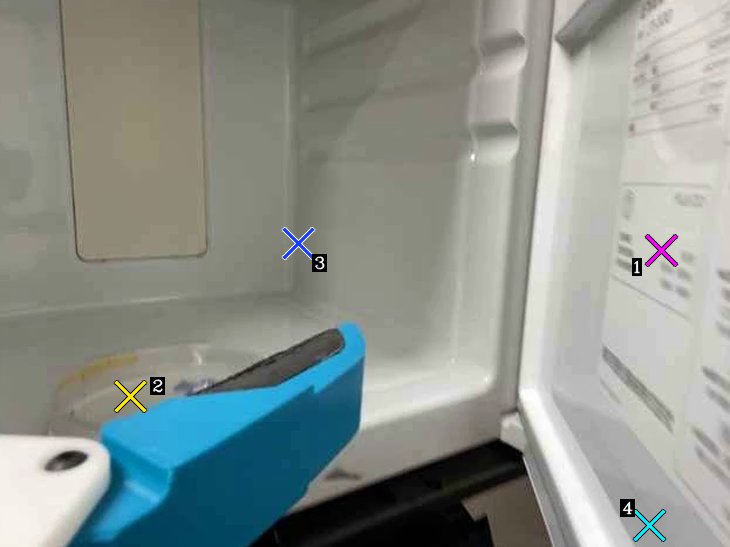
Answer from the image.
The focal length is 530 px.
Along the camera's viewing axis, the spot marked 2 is 25.5 cm out.
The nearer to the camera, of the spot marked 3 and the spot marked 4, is the spot marked 4.
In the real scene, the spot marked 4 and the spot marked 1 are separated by 7.0 cm, point to point.
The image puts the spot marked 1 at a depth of 13.3 cm.
